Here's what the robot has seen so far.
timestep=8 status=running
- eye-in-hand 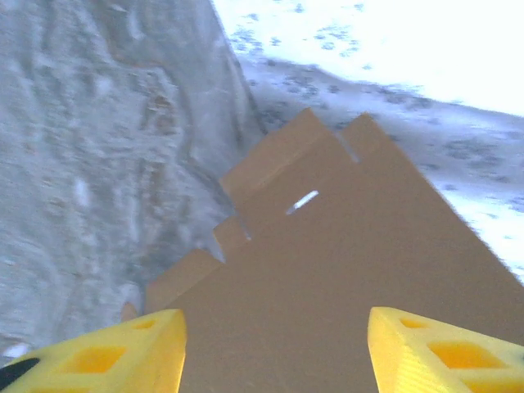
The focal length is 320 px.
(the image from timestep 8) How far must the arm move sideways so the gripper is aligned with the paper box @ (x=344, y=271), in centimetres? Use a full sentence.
The off-center distance of the paper box @ (x=344, y=271) from the gripper centerline is 6.9 centimeters to the right.

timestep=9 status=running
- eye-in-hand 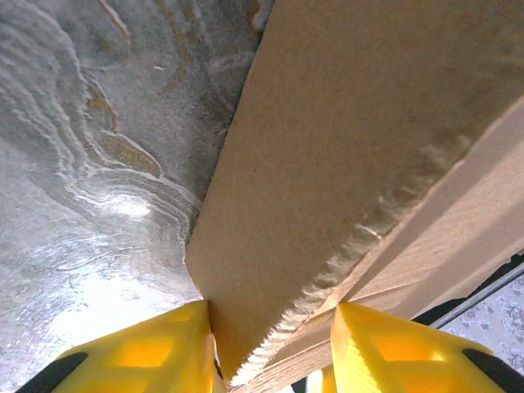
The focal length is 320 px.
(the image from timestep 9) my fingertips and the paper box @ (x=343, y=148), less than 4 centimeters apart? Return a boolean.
false

